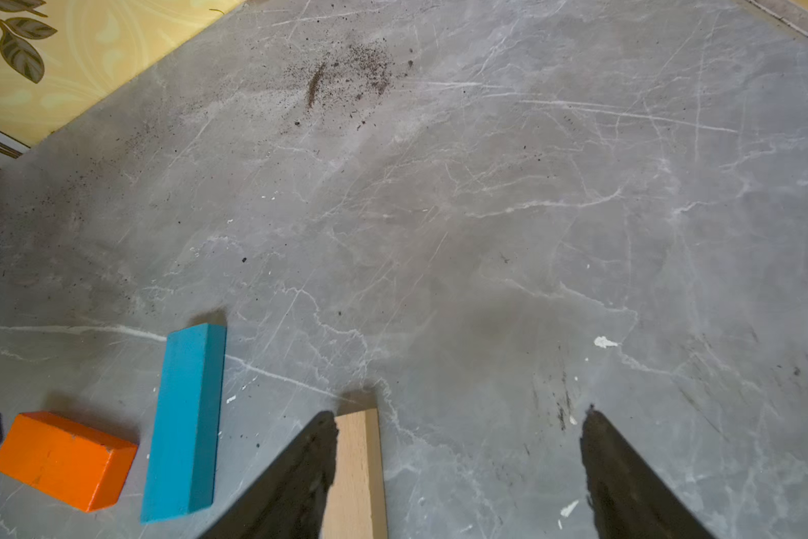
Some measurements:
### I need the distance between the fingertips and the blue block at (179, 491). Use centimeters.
17.9

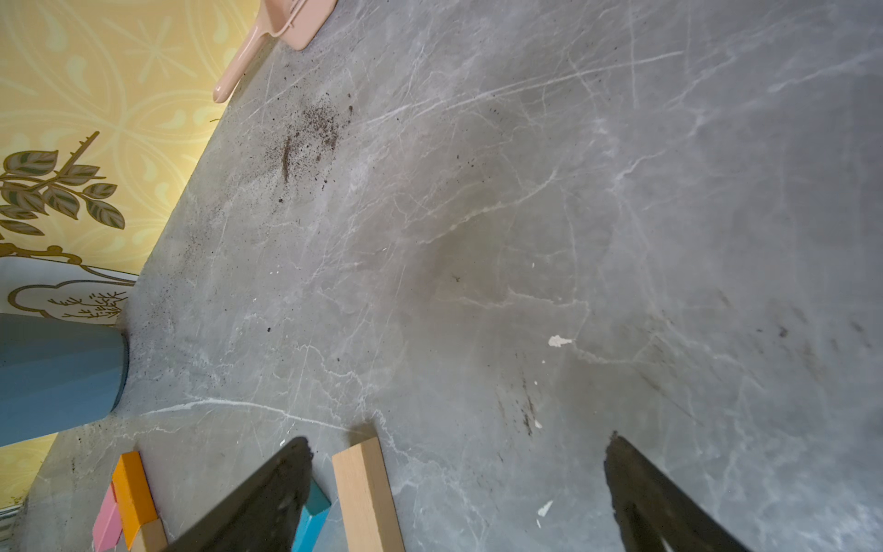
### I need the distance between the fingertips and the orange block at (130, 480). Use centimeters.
41.6

